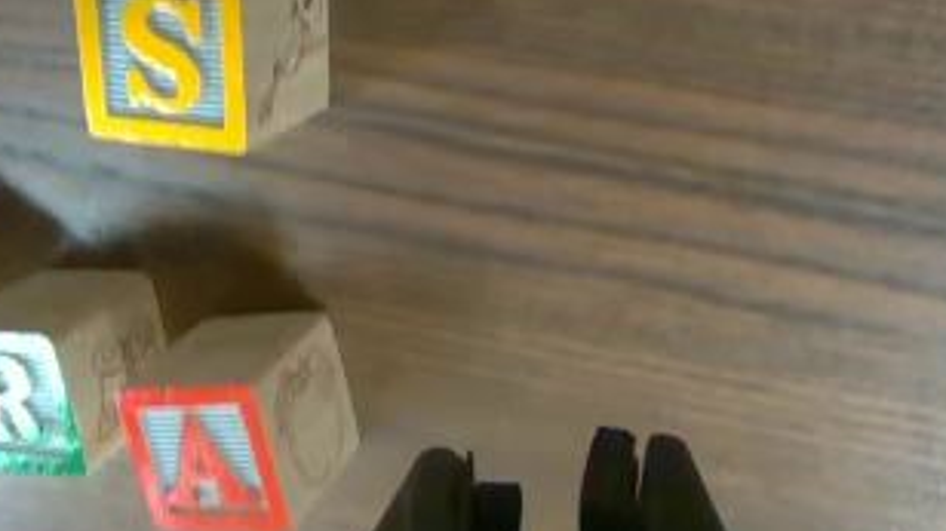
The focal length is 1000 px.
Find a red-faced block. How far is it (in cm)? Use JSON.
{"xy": [238, 425], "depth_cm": 17.3}
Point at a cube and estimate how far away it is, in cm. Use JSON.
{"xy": [204, 19], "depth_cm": 15.4}
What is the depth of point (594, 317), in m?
0.18
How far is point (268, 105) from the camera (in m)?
0.16
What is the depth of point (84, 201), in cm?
20.9
